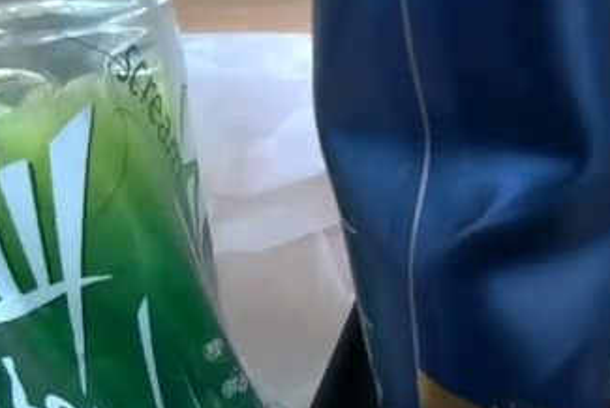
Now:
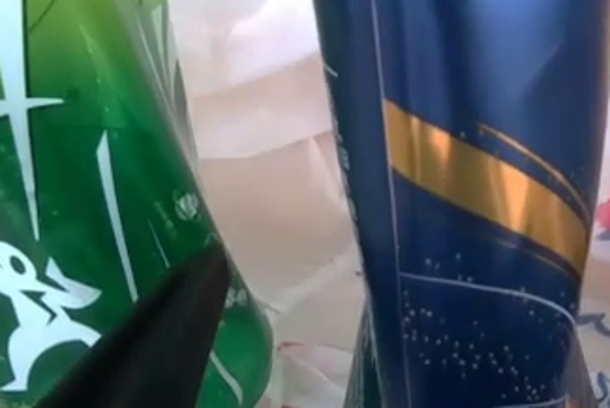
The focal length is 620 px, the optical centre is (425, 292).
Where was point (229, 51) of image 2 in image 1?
[249, 164]
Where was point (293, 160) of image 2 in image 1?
[303, 253]
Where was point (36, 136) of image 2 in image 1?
[88, 308]
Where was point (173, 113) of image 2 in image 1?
[201, 262]
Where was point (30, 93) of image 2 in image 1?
[85, 273]
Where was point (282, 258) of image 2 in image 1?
[292, 355]
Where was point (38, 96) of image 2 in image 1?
[91, 275]
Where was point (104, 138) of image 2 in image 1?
[144, 303]
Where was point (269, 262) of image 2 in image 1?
[280, 359]
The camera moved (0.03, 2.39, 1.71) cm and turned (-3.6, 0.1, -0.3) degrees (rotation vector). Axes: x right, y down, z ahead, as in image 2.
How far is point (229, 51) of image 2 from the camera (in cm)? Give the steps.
In image 1: (249, 164)
Lens distortion: small
With the camera's turn undone = (249, 164) rotated by (3.6, -0.1, 0.3) degrees = (246, 122)
Parallax in y = 122 − 51 = 71 px
Pixels from centre = 122 − 292 = -170 px
Depth = (focal length × move down − pixels from centre × move ahead) / parallax = (620 × 2.39 − (-170) × 1.71) / 71 = (1481.8 − (-290.7)) / 71 = 1772.5 / 71 = 25.0 cm
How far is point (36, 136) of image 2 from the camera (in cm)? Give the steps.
In image 1: (88, 308)
Lens distortion: small
With the camera's turn undone = (88, 308) rotated by (3.6, -0.1, 0.3) degrees = (86, 267)
Parallax in y = 267 − 136 = 131 px
Pixels from centre = 267 − 292 = -25 px
Depth = (focal length × move down − pixels from centre × move ahead) / parallax = (620 × 2.39 − (-25) × 1.71) / 131 = (1481.8 − (-42.75)) / 131 = 1524.55 / 131 = 11.6 cm
